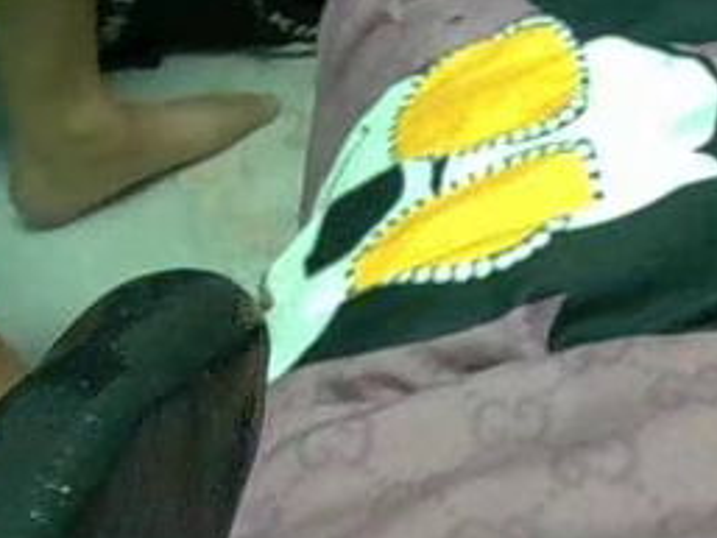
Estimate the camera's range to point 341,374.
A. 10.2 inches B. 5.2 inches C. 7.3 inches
A

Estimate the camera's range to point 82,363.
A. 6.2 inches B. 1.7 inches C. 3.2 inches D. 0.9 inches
C

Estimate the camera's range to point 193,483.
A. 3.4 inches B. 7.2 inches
A

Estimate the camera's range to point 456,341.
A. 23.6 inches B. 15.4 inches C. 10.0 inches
C

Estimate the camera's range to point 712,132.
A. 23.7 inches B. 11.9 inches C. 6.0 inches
B

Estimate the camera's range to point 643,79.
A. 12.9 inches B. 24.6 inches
A

